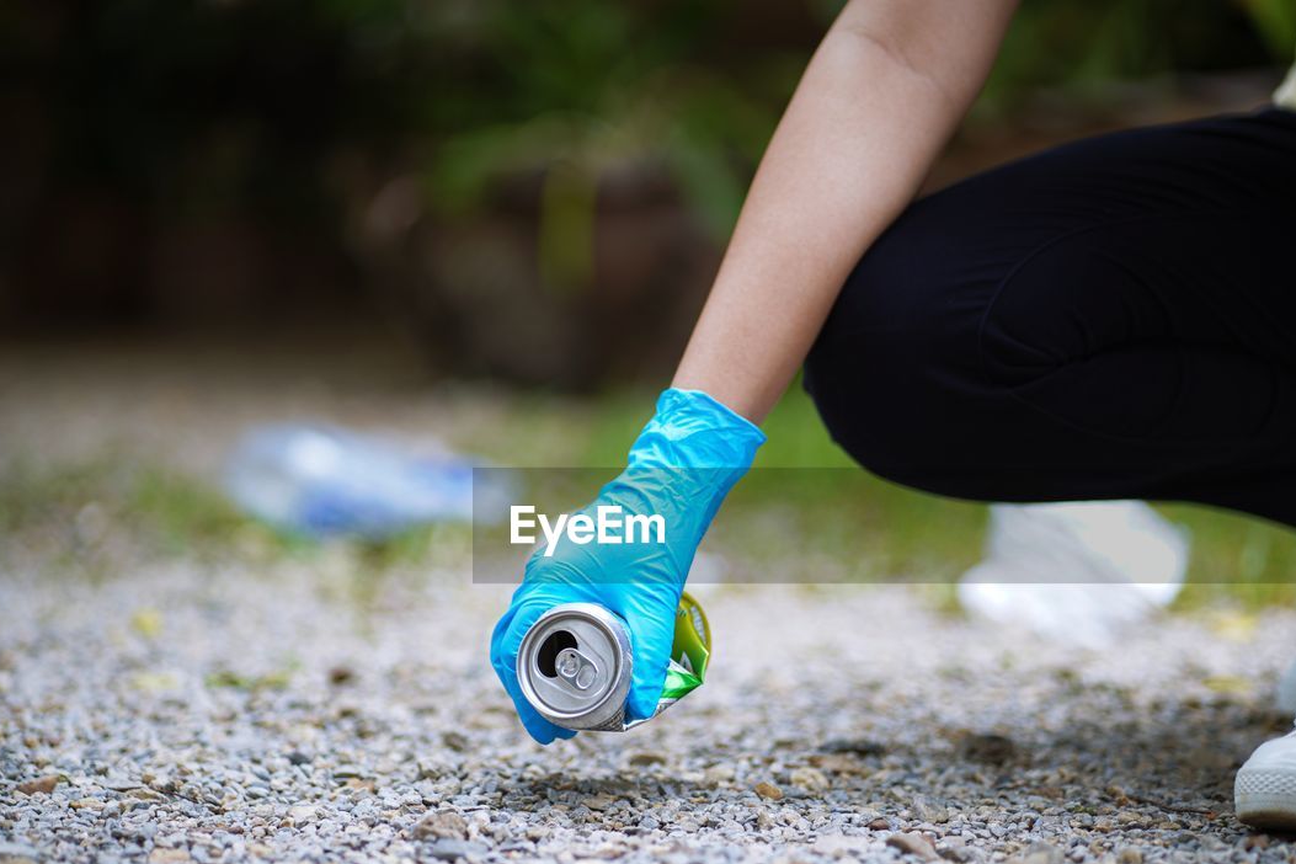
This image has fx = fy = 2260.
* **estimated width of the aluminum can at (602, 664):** 0.07 m
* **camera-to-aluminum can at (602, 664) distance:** 1.20 m
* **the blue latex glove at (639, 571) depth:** 1.22 m
